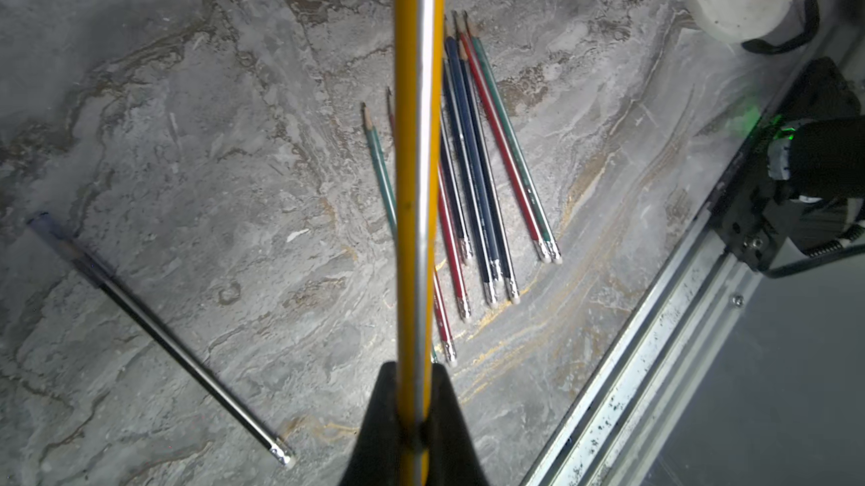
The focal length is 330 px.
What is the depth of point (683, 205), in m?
0.288
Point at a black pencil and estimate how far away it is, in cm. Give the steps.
Pixel: (155, 327)
Endpoints: (36, 215), (295, 458)
Size in pixels = sqrt((295 - 36)**2 + (458 - 215)**2) = 355 px
True size ~ 20.0 cm
Depth = focal length * true size / size in pixels = 330 * 20.0 / 355 = 18.6 cm
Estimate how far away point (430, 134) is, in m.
0.061
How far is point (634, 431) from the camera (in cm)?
27.3
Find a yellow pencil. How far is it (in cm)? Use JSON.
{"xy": [415, 147], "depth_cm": 6.1}
